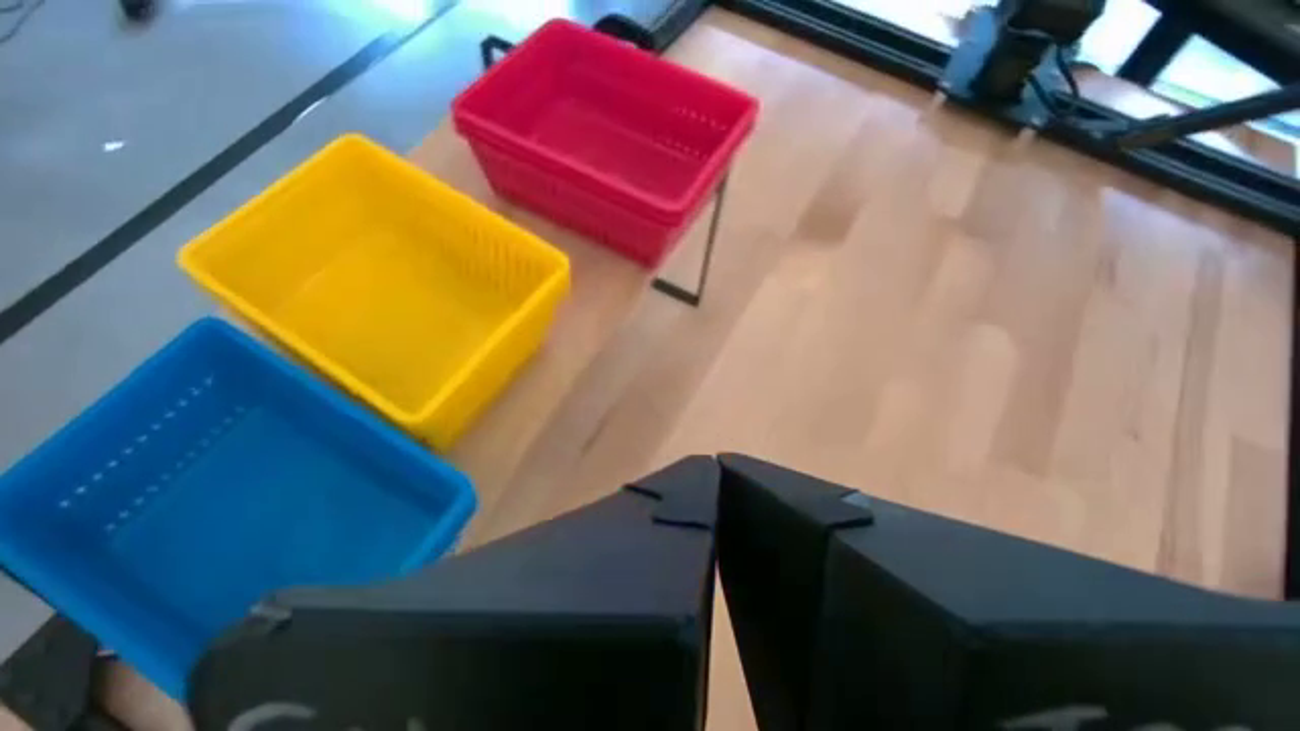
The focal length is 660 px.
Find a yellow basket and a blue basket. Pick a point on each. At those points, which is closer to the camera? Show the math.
Yellow basket: pixel (395, 283), depth ≈ 37.8 cm
Blue basket: pixel (228, 488), depth ≈ 30.8 cm
Comparison: 30.8 < 37.8
Answer: blue basket
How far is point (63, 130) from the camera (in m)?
1.656
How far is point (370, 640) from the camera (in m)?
0.035
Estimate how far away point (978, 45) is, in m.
0.753
